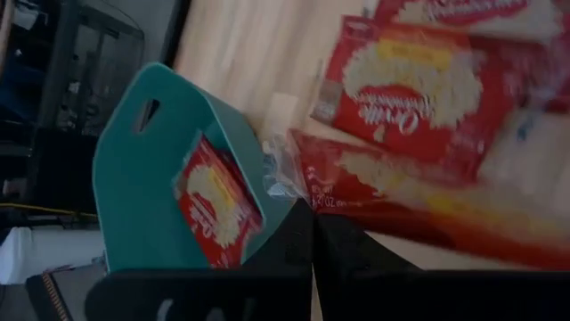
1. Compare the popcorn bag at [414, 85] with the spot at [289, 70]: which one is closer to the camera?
popcorn bag at [414, 85]
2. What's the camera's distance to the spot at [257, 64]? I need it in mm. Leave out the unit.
378
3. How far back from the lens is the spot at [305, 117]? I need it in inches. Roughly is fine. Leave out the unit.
13
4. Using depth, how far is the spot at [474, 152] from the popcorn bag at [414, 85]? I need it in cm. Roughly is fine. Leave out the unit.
7
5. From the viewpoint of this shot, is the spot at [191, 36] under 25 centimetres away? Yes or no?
no
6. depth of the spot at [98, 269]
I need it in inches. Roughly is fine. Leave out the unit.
92
